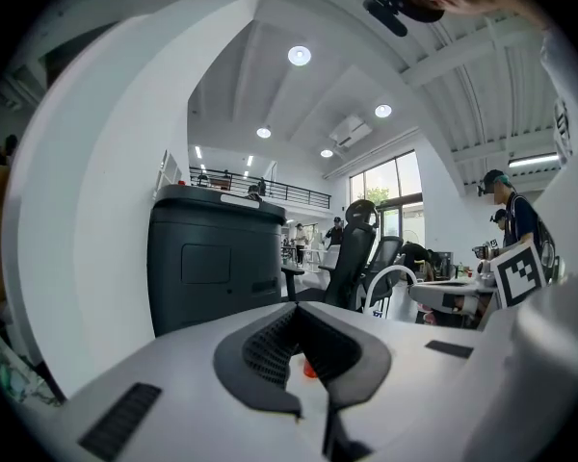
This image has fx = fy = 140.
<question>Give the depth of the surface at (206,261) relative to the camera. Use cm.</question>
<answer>about 42 centimeters</answer>
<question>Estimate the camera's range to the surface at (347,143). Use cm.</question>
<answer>about 471 centimeters</answer>
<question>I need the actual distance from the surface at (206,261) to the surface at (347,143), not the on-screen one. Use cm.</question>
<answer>about 593 centimeters</answer>
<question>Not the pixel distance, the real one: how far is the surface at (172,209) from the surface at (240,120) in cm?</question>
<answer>about 573 centimeters</answer>
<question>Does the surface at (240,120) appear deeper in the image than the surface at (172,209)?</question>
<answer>yes</answer>
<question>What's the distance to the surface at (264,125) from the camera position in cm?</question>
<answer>about 448 centimeters</answer>
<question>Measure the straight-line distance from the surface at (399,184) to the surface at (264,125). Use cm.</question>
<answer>about 501 centimeters</answer>
